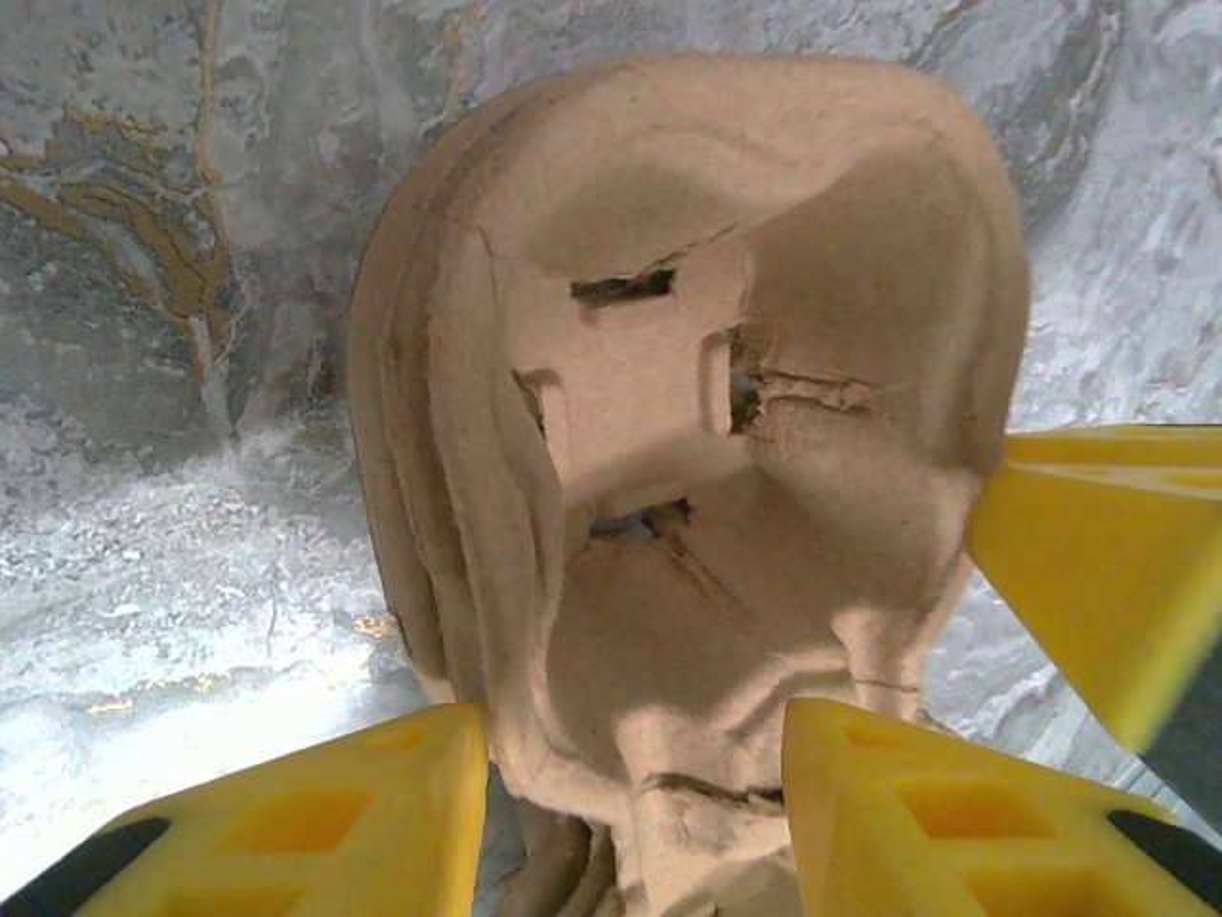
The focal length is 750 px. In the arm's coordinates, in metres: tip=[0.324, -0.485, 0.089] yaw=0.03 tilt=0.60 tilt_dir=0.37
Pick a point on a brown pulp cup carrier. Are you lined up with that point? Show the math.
Brown pulp cup carrier: at (711, 295)
Spot straight below the gripper: (567, 682)
Offset right in the image: about 0.049 m
Offset up in the image: about 0.052 m
Image right, in the arm's axes = (cos(yaw), sin(yaw)) = (cos(0.03), sin(0.03)) = (1.000, 0.030)
Image up, in the arm's axes = (-sin(yaw), cos(yaw)) = (-0.030, 1.000)
Move = offset right * image right + offset up * image up = 0.049 * (1.000, 0.030) + 0.052 * (-0.030, 1.000) = (0.047, 0.053) m
Goal = tip + move = (0.324, -0.485) + (0.047, 0.053) = (0.371, -0.432) m
Length of the move = sqrt(0.047^2 + 0.053^2) = 0.071 m
Lined up (within 0.02 m)? 0.071 >= 0.02, so no
